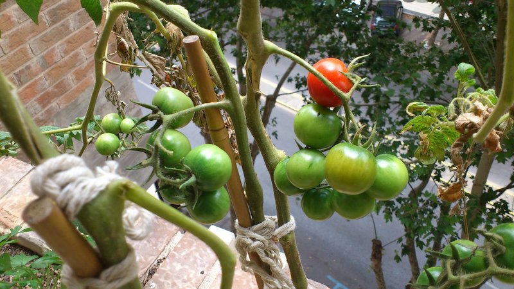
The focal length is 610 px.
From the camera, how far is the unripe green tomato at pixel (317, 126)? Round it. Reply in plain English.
The estimated depth of the unripe green tomato at pixel (317, 126) from the camera is 50 cm.
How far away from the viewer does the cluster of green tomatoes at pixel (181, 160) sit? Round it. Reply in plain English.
The distance between the lens and the cluster of green tomatoes at pixel (181, 160) is 49 cm.
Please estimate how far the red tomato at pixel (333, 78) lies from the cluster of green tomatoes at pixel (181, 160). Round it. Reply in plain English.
The actual distance between the red tomato at pixel (333, 78) and the cluster of green tomatoes at pixel (181, 160) is close to 14 cm.
